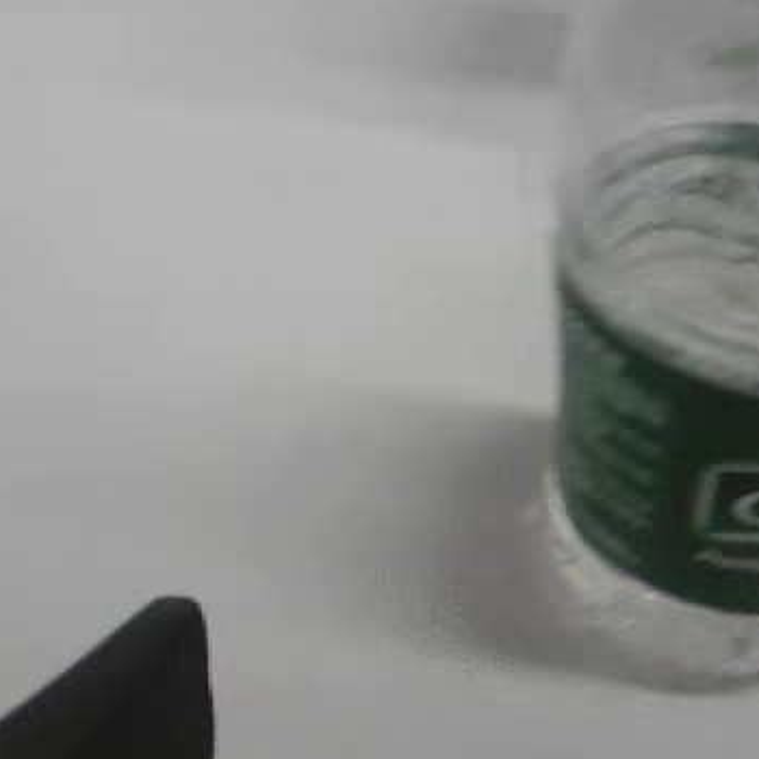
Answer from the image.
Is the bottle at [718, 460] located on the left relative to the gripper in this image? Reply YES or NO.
NO
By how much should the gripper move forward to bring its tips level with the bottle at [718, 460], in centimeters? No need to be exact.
Around 3 centimeters
